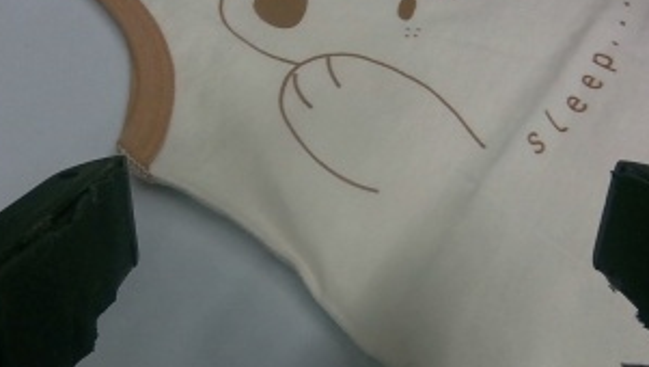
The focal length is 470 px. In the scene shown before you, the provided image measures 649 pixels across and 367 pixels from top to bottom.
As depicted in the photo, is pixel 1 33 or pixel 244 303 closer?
pixel 244 303

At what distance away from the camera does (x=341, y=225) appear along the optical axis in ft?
0.464

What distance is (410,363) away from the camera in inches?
4.96

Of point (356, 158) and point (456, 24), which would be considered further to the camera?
point (456, 24)

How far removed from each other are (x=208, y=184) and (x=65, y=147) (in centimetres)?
4.6

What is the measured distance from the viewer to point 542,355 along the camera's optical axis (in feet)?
0.429

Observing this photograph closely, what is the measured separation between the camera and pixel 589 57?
18.5 cm

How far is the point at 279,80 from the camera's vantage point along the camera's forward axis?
0.533ft

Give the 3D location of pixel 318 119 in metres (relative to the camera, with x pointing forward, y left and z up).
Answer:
(0.157, 0.002, 0.022)

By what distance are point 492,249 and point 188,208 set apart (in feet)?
0.302

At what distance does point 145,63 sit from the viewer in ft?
0.520

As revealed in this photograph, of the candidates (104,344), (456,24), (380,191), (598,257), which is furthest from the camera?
(456,24)

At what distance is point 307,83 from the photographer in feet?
0.537

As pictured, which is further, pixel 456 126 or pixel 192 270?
pixel 456 126

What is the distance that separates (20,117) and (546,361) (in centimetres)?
17.2

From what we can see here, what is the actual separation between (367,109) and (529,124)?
0.058 meters

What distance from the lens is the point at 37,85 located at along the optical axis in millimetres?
152

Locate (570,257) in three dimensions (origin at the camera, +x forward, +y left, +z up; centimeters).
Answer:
(14.4, -7.5, -2.3)

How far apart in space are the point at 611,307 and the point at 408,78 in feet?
0.318

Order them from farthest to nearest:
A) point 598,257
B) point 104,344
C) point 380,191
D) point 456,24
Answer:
point 456,24, point 380,191, point 104,344, point 598,257

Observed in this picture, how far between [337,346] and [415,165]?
2.43 inches

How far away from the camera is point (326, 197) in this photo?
0.145 metres

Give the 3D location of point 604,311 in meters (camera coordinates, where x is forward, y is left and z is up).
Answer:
(0.138, -0.082, -0.037)
